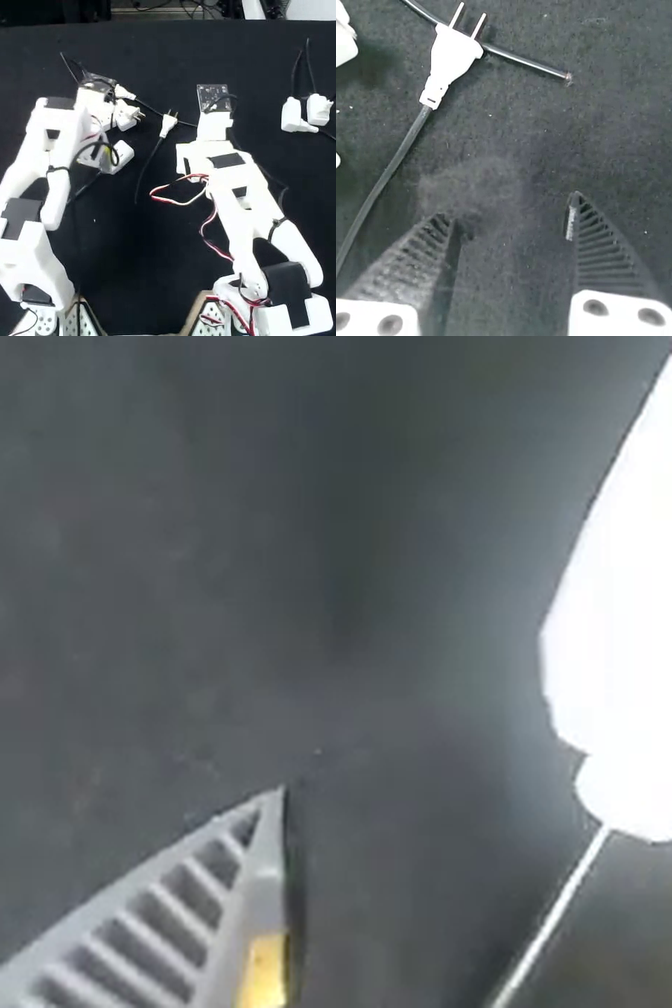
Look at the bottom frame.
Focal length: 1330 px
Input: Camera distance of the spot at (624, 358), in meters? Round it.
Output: ~0.12 meters
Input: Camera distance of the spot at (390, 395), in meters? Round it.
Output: ~0.13 meters
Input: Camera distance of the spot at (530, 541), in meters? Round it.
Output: ~0.13 meters
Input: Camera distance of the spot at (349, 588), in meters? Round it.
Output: ~0.13 meters
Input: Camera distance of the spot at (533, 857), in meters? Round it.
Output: ~0.15 meters
